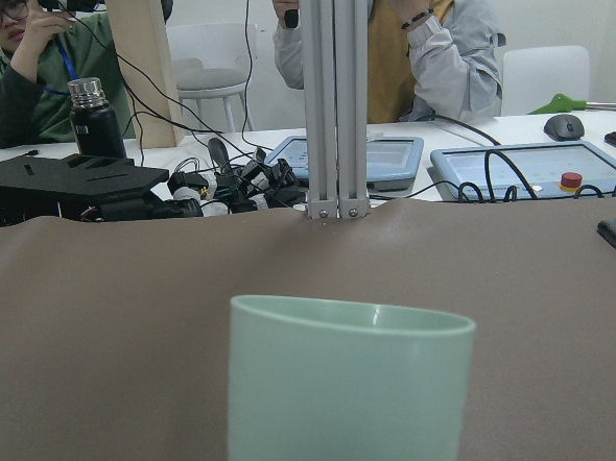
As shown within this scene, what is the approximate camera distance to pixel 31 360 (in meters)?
0.374

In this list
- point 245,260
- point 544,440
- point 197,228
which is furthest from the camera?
point 197,228

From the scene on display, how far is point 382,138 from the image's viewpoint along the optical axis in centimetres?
102.4

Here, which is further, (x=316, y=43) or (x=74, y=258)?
(x=74, y=258)

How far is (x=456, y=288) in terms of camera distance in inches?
16.75

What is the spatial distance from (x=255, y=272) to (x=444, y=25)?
3.085 feet

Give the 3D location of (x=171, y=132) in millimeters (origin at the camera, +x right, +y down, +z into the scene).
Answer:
(-323, -231, 1144)

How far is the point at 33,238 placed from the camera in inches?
21.31

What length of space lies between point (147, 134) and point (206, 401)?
934 mm

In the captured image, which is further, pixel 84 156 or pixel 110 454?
pixel 84 156

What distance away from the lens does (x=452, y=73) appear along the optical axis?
44.05 inches

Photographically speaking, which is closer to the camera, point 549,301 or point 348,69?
point 549,301

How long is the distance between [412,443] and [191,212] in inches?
23.85

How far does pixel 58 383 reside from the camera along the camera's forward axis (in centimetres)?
35.1

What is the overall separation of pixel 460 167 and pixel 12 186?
693mm

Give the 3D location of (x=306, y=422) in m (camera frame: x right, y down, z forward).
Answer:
(0.000, 0.047, 0.119)

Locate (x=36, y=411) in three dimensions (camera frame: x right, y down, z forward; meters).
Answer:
(-0.186, 0.124, 0.329)

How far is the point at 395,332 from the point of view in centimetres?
11.5

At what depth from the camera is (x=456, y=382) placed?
123mm

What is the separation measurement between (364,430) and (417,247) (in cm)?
38.4

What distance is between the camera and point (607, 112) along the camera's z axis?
1195mm

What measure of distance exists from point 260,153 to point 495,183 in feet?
1.318

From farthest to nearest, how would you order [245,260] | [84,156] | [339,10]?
1. [84,156]
2. [245,260]
3. [339,10]
